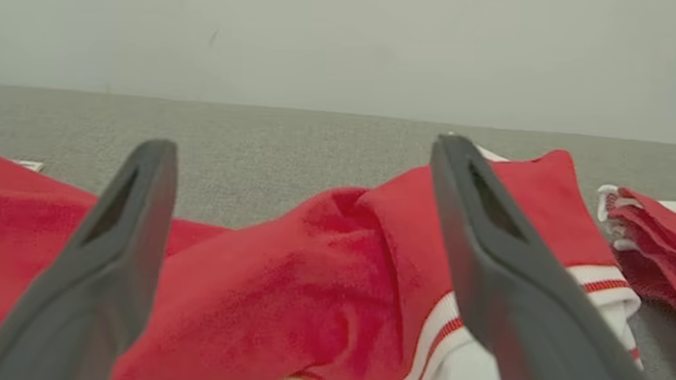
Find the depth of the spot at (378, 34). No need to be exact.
63 centimetres

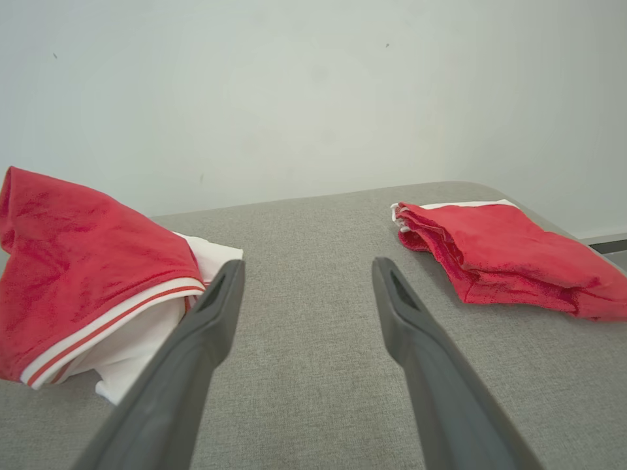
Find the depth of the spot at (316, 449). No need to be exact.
18 centimetres

